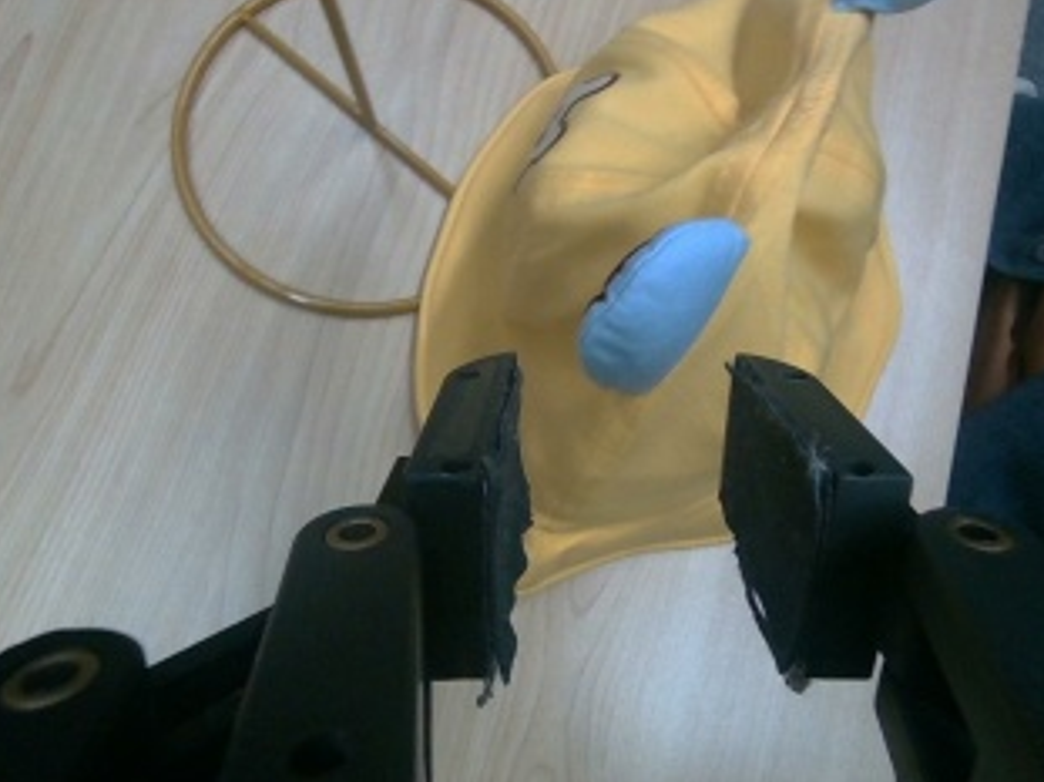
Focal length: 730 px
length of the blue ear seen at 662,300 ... 4.2 cm
